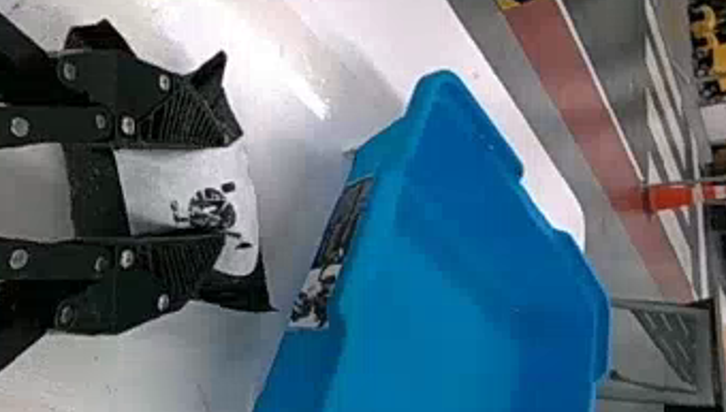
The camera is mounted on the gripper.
**how far is the spot at pixel (511, 284) from the spot at pixel (291, 88) in real life
[metres] Answer in a sentence.**
Going straight from the spot at pixel (291, 88) to the spot at pixel (511, 284) covers 0.277 m.

**Next: the spot at pixel (291, 88) or the spot at pixel (184, 353), which is closer to the camera? Answer in a sentence.**
Looking at the spot at pixel (291, 88) and the spot at pixel (184, 353), what sits nearer the lens is the spot at pixel (184, 353).

**How far is the spot at pixel (709, 39) away from the spot at pixel (530, 159)? [metres] Answer in a sentence.**
The actual distance between the spot at pixel (709, 39) and the spot at pixel (530, 159) is close to 9.752 m.

**How far away from the viewer does the spot at pixel (530, 159) sit? [metres] Answer in a sentence.**
The camera sees the spot at pixel (530, 159) at a depth of 0.537 m.

**What's the depth of the spot at pixel (156, 344) in this frame? [metres] Answer in a sentence.**
As far as I can tell, the spot at pixel (156, 344) is 0.207 m from the camera.

**How far away does the spot at pixel (511, 284) sit from the point where this was shot? [metres] Answer in a sentence.**
From where the picture was taken, the spot at pixel (511, 284) is about 0.429 m away.

